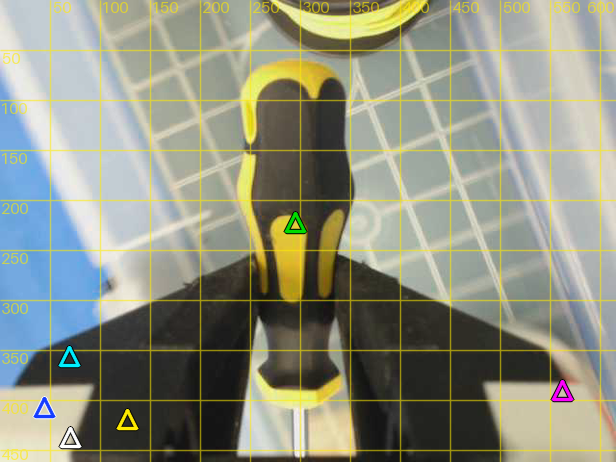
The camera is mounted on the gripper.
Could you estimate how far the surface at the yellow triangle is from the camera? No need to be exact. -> Around 3 inches.
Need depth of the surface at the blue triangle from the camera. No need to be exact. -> Around 3 inches.
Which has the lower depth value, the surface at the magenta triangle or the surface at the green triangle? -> The surface at the magenta triangle.
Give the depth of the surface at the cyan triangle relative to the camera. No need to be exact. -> Around 3 inches.
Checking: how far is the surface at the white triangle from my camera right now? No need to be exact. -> Around 3 inches.
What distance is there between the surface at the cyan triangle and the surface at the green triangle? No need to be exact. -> Around 2 inches.
